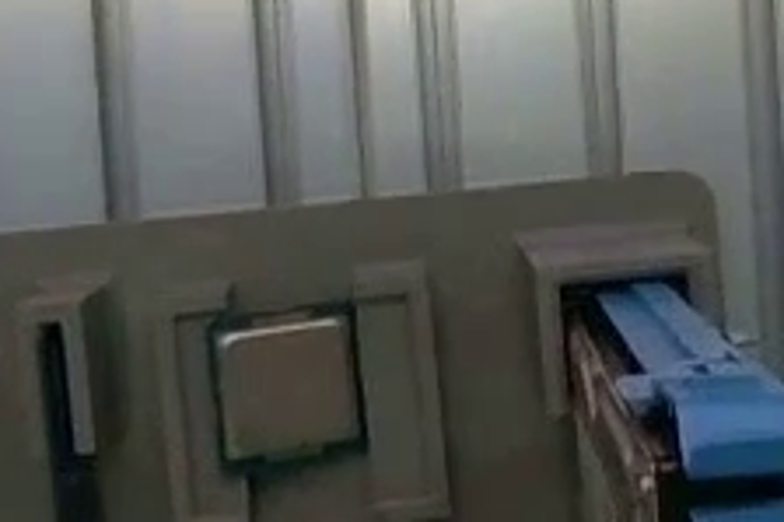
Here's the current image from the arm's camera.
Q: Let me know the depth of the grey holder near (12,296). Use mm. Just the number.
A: 335
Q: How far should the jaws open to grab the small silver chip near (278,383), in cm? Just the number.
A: 3.2
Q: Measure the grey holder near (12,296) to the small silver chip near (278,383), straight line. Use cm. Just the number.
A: 6.9
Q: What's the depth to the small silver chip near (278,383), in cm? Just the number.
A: 32.5
